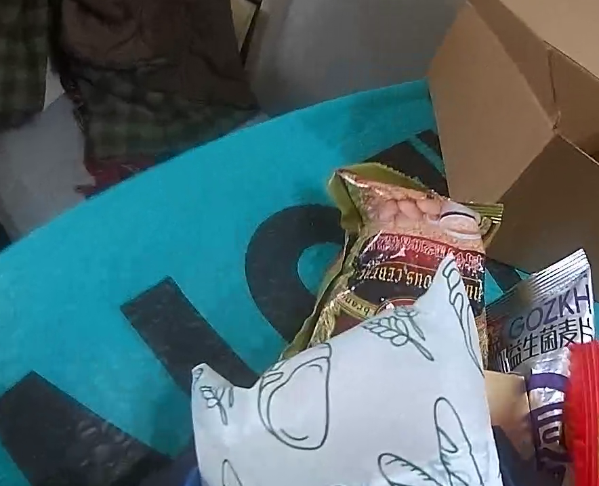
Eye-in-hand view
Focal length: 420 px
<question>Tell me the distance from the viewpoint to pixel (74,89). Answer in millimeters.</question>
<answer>~549 mm</answer>
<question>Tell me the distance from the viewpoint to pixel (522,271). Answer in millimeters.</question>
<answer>~223 mm</answer>
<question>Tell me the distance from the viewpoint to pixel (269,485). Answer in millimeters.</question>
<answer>~78 mm</answer>
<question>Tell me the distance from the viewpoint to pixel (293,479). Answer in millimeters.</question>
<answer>~77 mm</answer>
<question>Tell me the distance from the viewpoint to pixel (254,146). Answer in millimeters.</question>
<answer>~212 mm</answer>
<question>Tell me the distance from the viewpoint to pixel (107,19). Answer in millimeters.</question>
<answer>~507 mm</answer>
